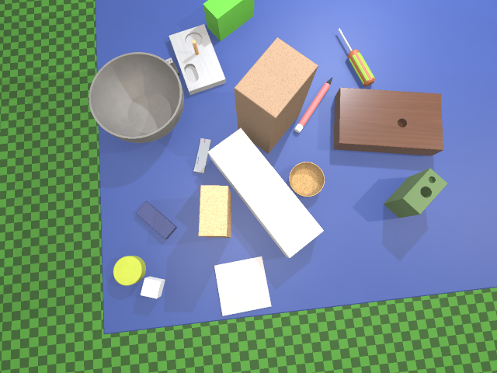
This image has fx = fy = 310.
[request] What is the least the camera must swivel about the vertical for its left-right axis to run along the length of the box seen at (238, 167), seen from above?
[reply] 52°
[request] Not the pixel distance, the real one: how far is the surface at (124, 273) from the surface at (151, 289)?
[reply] 0.05 m
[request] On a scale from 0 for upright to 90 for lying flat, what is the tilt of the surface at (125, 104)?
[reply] 48°
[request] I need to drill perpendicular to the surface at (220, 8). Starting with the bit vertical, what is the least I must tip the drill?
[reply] 0°
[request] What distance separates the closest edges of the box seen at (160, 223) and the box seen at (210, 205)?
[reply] 0.05 m
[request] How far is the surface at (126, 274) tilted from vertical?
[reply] 90°
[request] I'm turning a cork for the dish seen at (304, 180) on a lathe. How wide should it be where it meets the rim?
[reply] 0.06 m
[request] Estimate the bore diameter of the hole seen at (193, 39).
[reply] 0.03 m
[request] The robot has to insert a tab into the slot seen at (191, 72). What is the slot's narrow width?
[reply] 0.02 m
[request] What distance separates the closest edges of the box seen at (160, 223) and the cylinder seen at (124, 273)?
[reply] 0.05 m
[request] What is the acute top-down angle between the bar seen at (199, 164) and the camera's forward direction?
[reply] 11°
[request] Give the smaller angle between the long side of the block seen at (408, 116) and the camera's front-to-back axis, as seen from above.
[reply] 85°
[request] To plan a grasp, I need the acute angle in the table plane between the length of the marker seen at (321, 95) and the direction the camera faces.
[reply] 34°
